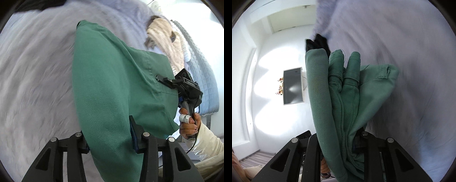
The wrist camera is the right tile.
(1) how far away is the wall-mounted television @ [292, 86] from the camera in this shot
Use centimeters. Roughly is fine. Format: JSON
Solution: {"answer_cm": 139}
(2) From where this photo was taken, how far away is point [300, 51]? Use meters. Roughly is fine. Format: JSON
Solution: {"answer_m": 1.57}
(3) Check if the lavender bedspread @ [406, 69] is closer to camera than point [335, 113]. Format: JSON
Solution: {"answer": false}
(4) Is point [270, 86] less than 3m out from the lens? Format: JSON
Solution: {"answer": true}
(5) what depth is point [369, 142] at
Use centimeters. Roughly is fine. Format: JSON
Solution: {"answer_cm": 7}
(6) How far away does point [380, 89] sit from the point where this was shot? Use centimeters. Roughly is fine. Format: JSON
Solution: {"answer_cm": 9}
